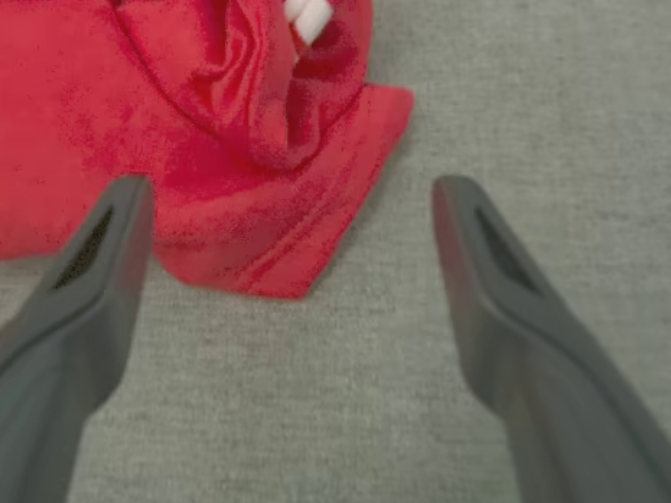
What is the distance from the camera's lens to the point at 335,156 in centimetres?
16.9

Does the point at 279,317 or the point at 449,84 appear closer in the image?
the point at 279,317

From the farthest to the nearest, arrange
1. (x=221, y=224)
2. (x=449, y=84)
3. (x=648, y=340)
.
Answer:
1. (x=449, y=84)
2. (x=648, y=340)
3. (x=221, y=224)

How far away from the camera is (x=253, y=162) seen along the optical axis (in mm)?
157

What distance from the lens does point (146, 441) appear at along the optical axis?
169 mm

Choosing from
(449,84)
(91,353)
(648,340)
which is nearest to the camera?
(91,353)

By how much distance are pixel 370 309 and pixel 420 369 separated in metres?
0.019

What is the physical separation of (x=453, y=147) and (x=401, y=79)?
0.084 ft

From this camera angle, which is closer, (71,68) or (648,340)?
(71,68)

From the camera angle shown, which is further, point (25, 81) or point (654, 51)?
point (654, 51)

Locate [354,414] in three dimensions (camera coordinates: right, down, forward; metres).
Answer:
(0.004, 0.037, 0.172)

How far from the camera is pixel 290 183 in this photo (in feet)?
0.533

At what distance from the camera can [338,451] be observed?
16.9 cm

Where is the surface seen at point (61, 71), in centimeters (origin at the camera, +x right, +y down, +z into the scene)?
(-6.4, -4.2, 15.7)

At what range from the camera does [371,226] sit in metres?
0.185

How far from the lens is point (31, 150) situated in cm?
15.6

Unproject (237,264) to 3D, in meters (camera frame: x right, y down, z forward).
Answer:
(-0.024, 0.003, 0.168)

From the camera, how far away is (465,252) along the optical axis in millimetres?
93

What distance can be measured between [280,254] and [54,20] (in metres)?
0.079

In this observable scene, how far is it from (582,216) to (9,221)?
0.142m

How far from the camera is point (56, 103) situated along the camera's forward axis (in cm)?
15.6

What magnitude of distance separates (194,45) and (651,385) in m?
0.132

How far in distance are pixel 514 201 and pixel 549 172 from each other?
1.3 centimetres
